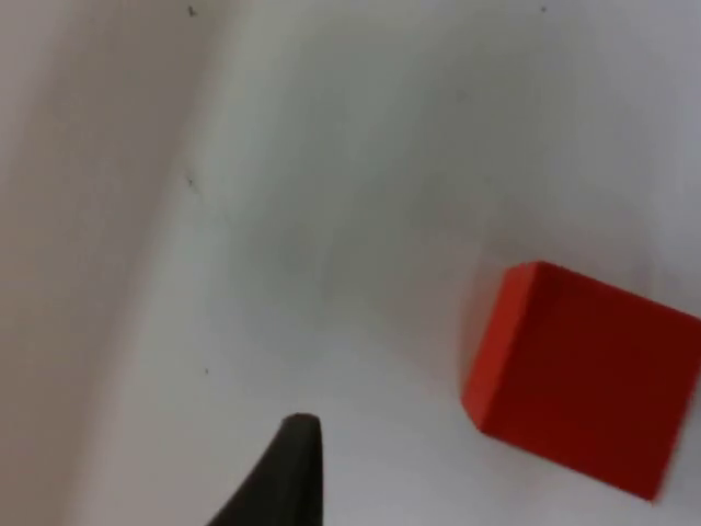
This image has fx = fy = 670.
Checking: how far is the point at 349,155 from my camera right now (centimeters)? Just the number. Answer: 22.9
does the point at 555,330 sit closer to the lens than the point at 515,87 does Answer: Yep.
Please report the distance between the lens and the point at 413,297. Report lengths in centimeters. Just the number. Answer: 22.4
distance camera the point at 360,75
Report lengths in centimeters. Just the number. Answer: 23.1
If I'm looking through this camera, how far away is the point at 208,413 (centimeters)? Just the number. Answer: 22.6
Straight-line distance, the point at 387,83 to the point at 555,330 (centimeters)? Just the number. Answer: 10.7
How far from the camera would you say the point at 387,83 is (centimeters)? Just the number. Answer: 23.0
